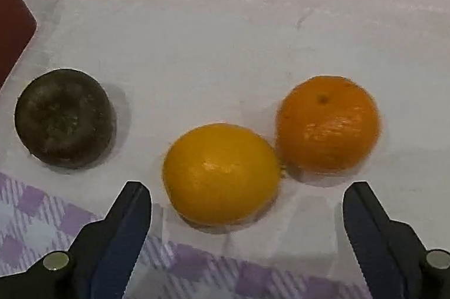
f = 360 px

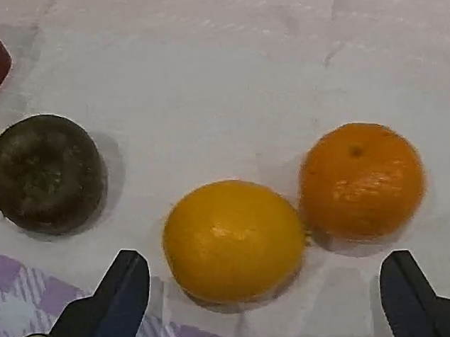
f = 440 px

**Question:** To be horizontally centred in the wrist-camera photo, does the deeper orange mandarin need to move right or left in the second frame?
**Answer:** left

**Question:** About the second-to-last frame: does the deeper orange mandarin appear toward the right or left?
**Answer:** right

